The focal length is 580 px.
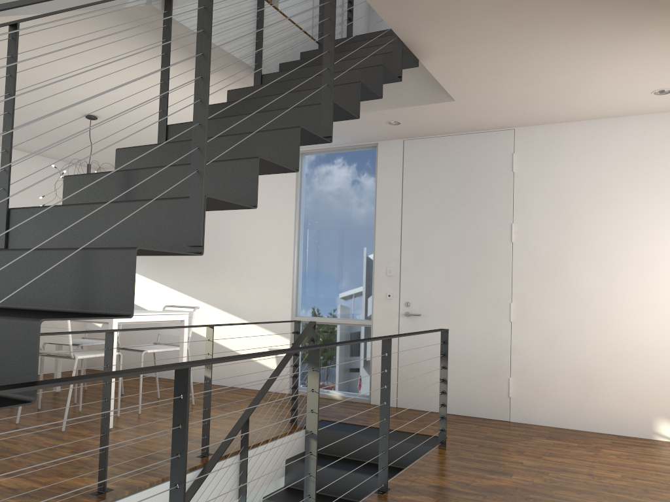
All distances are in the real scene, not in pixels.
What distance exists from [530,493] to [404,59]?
226 centimetres

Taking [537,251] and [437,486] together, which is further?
[537,251]

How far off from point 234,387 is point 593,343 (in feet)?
10.2

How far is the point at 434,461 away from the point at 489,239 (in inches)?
74.4

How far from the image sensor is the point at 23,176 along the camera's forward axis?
18.7 ft

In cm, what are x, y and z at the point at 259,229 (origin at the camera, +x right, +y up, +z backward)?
(-70, 34, -540)

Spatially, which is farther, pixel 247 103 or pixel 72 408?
pixel 72 408

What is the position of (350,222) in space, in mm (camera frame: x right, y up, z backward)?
(134, 380, -5050)

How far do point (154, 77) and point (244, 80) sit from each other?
0.55 metres

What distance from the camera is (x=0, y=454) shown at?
3.05m

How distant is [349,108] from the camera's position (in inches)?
99.9

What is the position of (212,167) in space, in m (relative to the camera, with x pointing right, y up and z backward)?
(-0.41, 0.33, -1.93)

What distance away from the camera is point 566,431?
4020mm

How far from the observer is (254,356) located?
1721 millimetres

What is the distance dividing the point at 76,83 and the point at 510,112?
2895 mm

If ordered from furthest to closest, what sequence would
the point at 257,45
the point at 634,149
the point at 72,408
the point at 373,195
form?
the point at 373,195 → the point at 72,408 → the point at 634,149 → the point at 257,45

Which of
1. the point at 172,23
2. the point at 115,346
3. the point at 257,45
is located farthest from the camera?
the point at 115,346

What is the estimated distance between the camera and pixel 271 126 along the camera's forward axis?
242 cm

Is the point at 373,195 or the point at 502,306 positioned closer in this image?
the point at 502,306

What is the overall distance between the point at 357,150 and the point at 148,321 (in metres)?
2.31

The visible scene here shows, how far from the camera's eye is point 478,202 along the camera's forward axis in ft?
14.7

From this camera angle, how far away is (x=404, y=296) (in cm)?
471

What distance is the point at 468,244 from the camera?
4489mm
